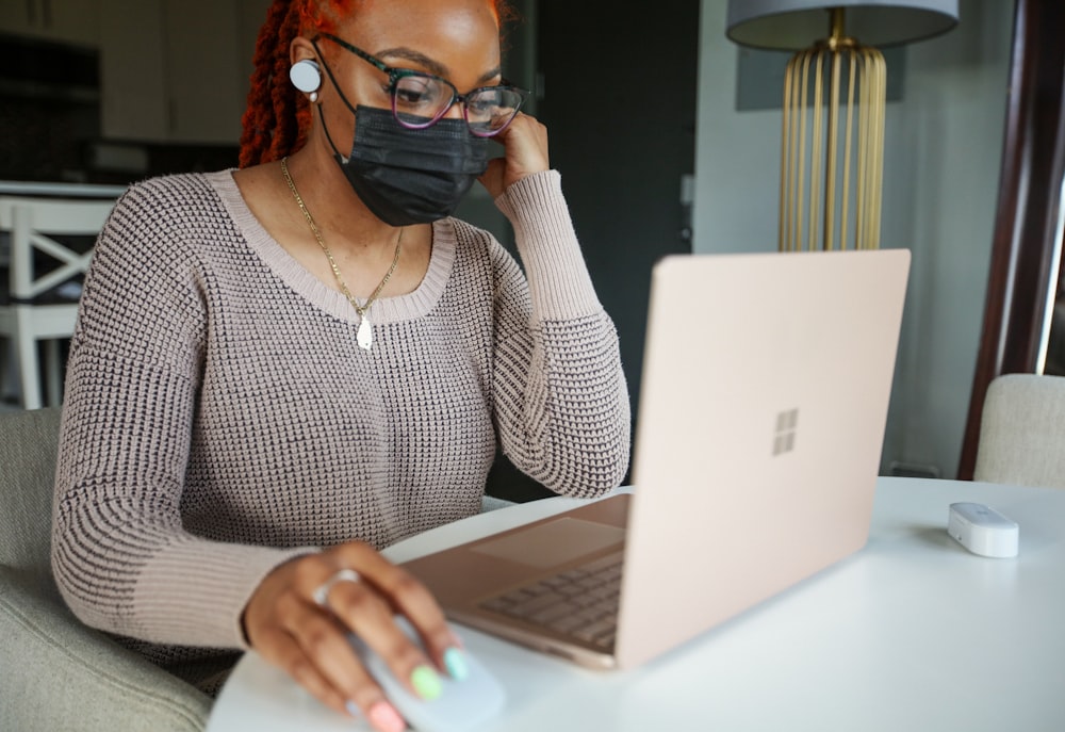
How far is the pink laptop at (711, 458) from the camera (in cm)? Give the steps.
Edges: (892, 249), (549, 655)
Actual size ≈ 34.7 cm
Size in the image = √((892 − 549)² + (655 − 249)²) = 531 px
Focal length ≈ 920 px
Distance from the camera = focal length × actual size ÷ size in the image = 920 × 34.7 ÷ 531 = 60.1 cm
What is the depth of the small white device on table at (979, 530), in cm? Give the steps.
Edges: (947, 530), (1019, 530)
Actual size ≈ 6.4 cm
Size in the image = 1019 − 947 = 72 px
Distance from the camera = focal length × actual size ÷ size in the image = 920 × 6.4 ÷ 72 = 81.8 cm
